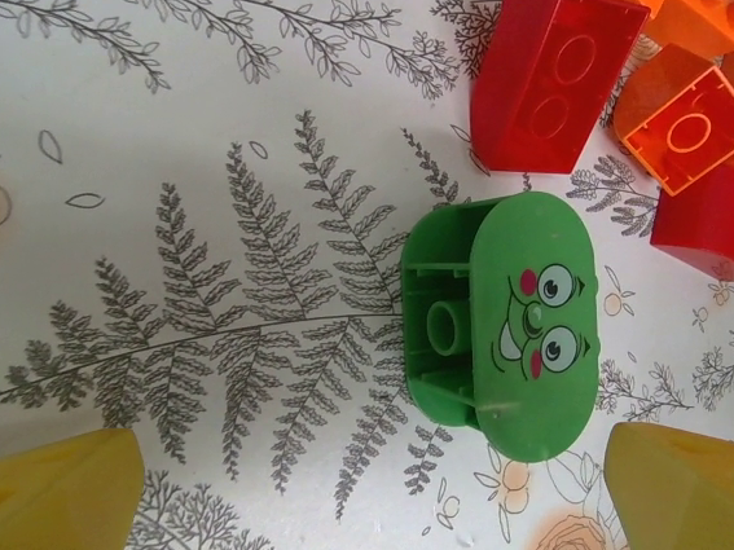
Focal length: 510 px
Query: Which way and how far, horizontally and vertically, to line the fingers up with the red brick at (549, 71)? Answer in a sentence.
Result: Adjust 46 mm right and 60 mm up.
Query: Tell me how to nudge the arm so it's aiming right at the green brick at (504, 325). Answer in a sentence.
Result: You'd go 29 mm right and 11 mm up.
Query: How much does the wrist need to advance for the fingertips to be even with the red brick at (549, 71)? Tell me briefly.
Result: 70 mm ahead.
